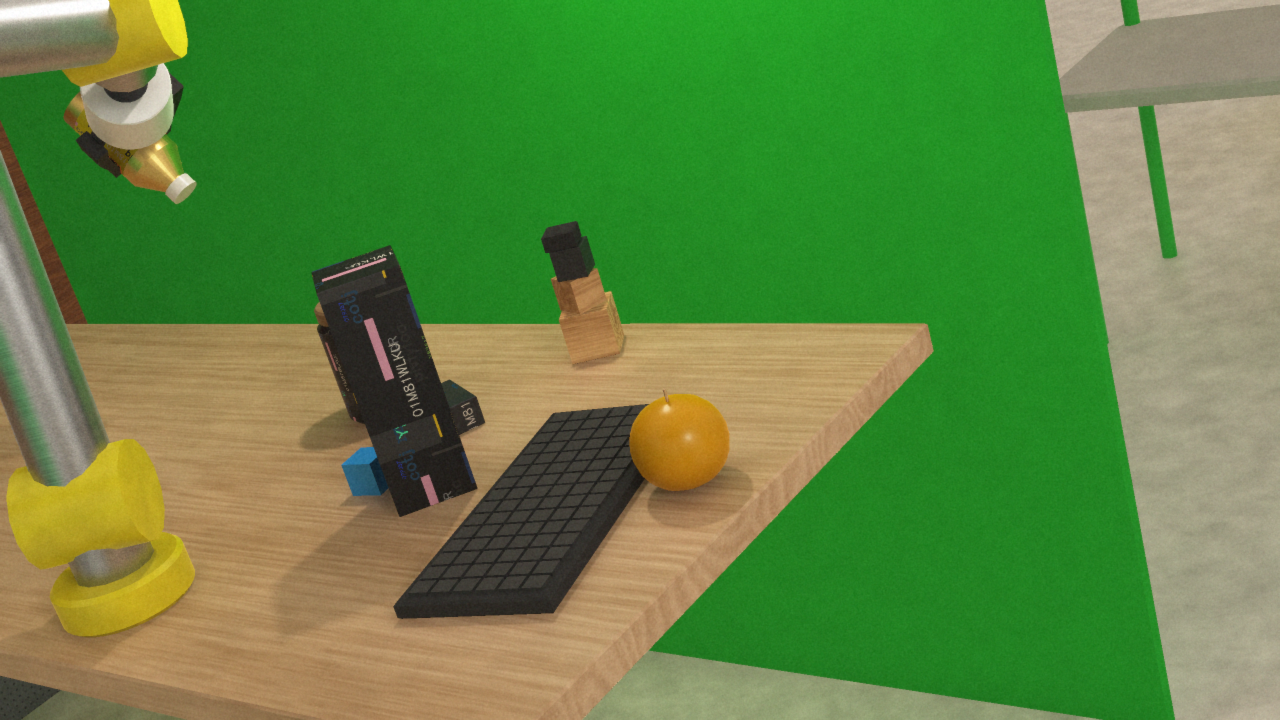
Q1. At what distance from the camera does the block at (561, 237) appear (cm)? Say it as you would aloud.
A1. one hundred fifty-three centimetres

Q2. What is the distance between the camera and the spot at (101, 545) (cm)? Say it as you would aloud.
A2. one hundred thirty centimetres

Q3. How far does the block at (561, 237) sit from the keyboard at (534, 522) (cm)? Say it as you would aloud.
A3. thirty-seven centimetres

